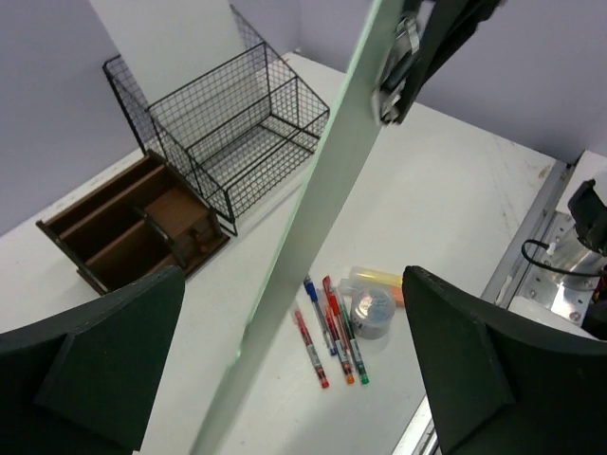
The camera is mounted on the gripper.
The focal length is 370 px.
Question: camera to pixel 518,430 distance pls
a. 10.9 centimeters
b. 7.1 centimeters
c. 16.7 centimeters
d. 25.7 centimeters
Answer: b

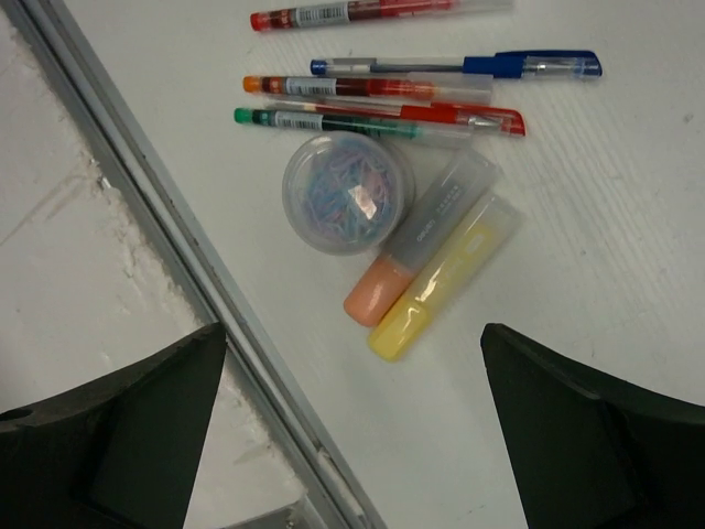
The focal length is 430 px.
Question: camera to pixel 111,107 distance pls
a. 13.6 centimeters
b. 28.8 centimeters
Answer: b

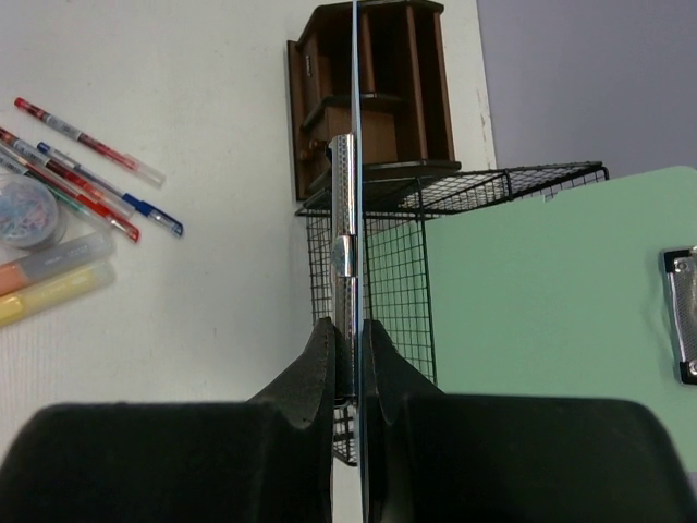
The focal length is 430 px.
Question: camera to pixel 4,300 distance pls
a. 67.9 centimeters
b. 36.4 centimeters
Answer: b

